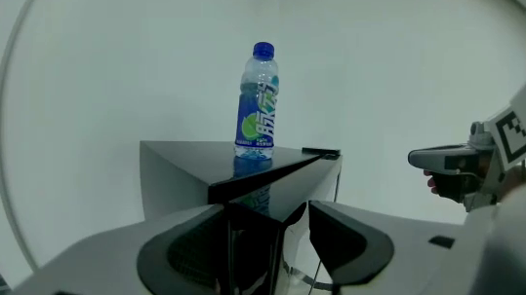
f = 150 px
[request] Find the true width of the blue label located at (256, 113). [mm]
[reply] 59 millimeters
